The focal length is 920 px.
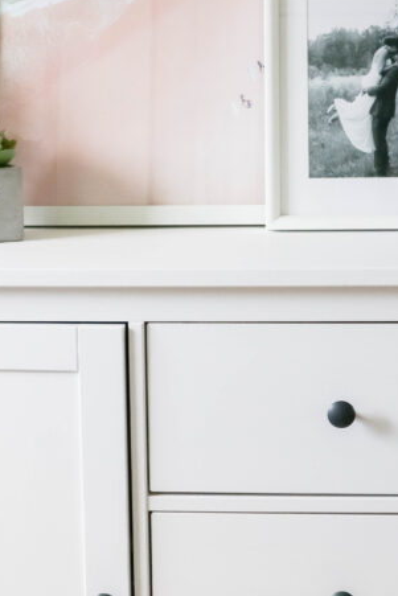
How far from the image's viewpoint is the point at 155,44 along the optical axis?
139 centimetres

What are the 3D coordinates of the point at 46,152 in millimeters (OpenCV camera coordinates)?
(-240, -229, 1440)

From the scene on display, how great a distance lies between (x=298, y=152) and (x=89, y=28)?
38cm

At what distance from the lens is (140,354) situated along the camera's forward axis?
1127 mm

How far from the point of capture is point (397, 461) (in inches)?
44.6

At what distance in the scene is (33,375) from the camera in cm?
115

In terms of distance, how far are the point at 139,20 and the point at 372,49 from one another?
36 centimetres

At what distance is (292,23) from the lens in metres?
1.33

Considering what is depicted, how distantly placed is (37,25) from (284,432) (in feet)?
2.43

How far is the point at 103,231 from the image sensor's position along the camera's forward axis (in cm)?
140

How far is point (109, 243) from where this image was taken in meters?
1.28

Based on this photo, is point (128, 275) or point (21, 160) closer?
point (128, 275)

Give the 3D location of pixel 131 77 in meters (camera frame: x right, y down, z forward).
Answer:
(-0.11, -0.34, 1.41)

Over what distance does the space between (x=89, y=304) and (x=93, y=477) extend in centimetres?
21

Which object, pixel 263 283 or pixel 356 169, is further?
pixel 356 169

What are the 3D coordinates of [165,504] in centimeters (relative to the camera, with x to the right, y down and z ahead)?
(-4, 25, 116)

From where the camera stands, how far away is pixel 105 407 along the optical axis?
1.14 m

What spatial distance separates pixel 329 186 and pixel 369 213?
7cm

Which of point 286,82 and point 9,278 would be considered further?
point 286,82

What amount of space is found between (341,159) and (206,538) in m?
0.56

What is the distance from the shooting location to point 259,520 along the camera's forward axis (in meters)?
1.16
